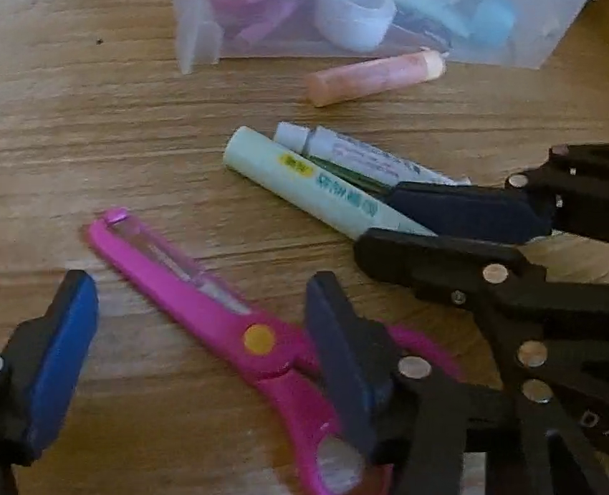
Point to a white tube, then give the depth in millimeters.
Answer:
(354, 155), 154 millimeters

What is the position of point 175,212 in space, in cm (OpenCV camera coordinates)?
(-4.2, -1.1, 14.0)

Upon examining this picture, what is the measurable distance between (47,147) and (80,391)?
0.088 meters

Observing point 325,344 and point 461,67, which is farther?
point 461,67

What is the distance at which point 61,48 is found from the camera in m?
0.159

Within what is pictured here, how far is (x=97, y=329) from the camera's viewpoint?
0.115 m

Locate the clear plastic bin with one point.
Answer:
[533,23]

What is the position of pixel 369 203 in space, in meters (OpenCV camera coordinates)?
(0.022, -0.014, 0.146)

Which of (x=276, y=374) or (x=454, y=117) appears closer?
(x=276, y=374)

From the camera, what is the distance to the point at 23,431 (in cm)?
5.9

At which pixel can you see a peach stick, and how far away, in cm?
(375, 77), 18.7 cm

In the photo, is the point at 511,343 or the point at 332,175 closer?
the point at 511,343

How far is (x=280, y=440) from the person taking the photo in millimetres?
117

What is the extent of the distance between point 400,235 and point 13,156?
0.137 metres

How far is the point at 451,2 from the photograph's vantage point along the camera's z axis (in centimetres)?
18.4

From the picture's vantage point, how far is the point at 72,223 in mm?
127

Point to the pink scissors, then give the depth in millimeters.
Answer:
(203, 302), 124 millimeters

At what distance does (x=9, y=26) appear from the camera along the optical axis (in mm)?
157

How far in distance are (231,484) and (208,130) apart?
0.403 ft

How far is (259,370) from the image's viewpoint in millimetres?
118

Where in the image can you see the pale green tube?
(318,188)

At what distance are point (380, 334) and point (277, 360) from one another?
0.120 ft
